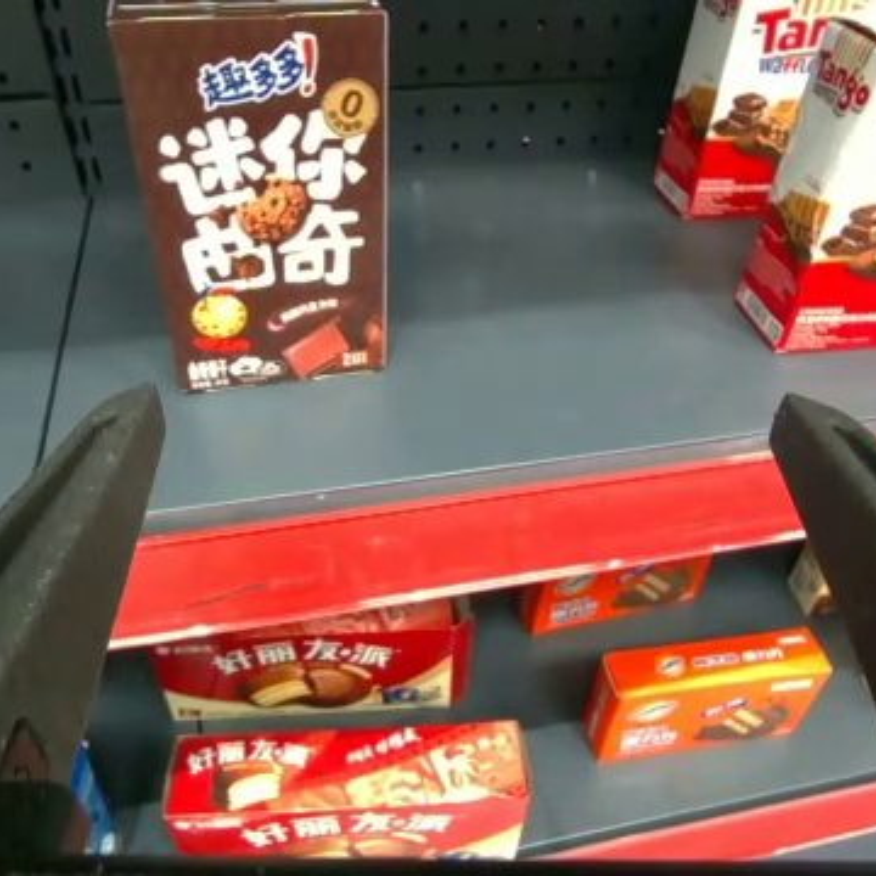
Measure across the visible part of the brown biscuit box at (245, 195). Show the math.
Physical span ≈ 7.8 cm
Endpoints: (144, 195), (385, 195)
Span in the image = 385 − 144 = 241 px
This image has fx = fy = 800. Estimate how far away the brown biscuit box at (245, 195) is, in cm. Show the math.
Distance = focal length × physical span ÷ span in the image = 800 × 7.8 ÷ 241 = 25.9 cm
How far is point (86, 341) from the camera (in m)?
0.339
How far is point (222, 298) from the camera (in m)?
0.281
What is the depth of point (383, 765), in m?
0.470
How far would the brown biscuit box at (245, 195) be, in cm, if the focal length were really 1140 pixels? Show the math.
Distance = focal length × physical span ÷ span in the image = 1140 × 7.8 ÷ 241 = 36.9 cm
